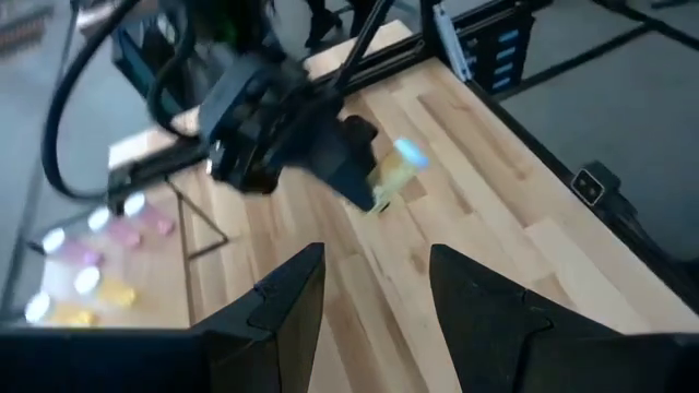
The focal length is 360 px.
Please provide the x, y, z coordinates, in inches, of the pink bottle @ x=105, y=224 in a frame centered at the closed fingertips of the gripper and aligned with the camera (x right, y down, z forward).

[-11.9, 0.4, 12.1]

